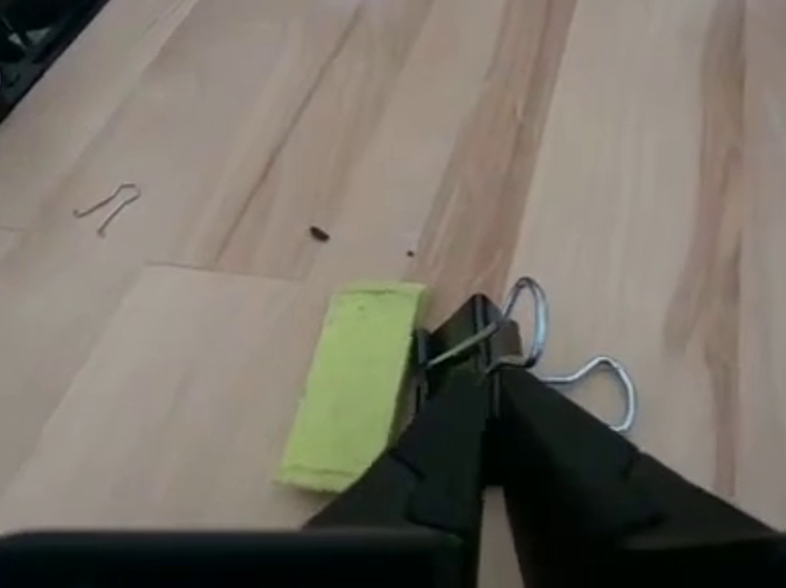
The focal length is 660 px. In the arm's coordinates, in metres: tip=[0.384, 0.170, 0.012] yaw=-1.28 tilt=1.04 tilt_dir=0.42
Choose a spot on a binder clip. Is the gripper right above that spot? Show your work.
Binder clip: at (470, 337)
Going straight down, the gripper lands at: (502, 446)
Gap right in the image: about -0.005 m
Gap up in the image: about 0.019 m
Image right, in the arm's axes = (cos(yaw), sin(yaw)) = (cos(-1.28), sin(-1.28)) = (0.287, -0.958)
Image up, in the arm's axes = (-sin(yaw), cos(yaw)) = (0.958, 0.287)
Move = gap right * image right + gap up * image up = -0.005 * (0.287, -0.958) + 0.019 * (0.958, 0.287) = (0.017, 0.010) m
New position = tip + move = (0.384, 0.170) + (0.017, 0.010) = (0.401, 0.180) m
Distance to move = sqrt(0.017^2 + 0.010^2) = 0.01972 m
Lined up (within 0.02 m)? 0.01972 < 0.02, so yes
